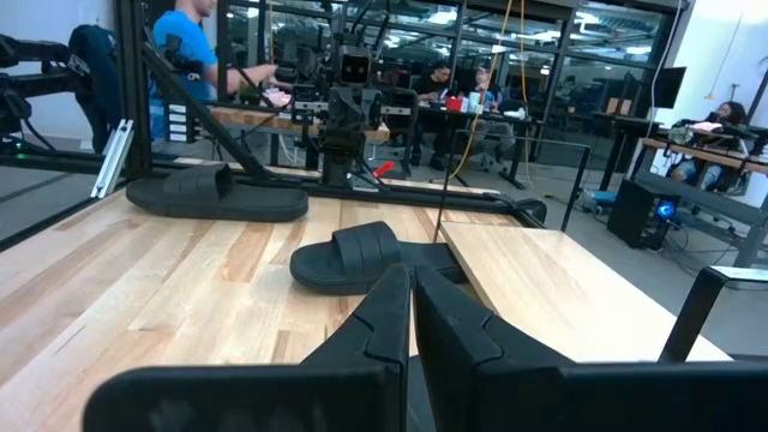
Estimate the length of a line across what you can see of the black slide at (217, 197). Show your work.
True size ≈ 8.4 cm
Edge pixels: (216, 219), (219, 165)
Apparent size = √((219 - 216)² + (219 - 165)²) = 54 px
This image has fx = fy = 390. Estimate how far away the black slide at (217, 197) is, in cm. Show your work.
Distance = focal length · true size / apparent size = 390 · 8.4 / 54 = 60.7 cm
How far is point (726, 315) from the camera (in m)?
2.28
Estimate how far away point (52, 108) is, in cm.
293.7
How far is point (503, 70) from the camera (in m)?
4.41
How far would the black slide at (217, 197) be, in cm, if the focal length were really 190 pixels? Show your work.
Distance = focal length · true size / apparent size = 190 · 8.4 / 54 = 29.6 cm
